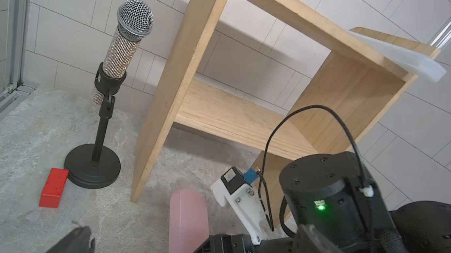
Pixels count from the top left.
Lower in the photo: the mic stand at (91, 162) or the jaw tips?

The jaw tips

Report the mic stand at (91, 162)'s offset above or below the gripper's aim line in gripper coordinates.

20.3 centimetres down

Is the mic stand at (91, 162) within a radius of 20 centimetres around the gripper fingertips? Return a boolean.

False

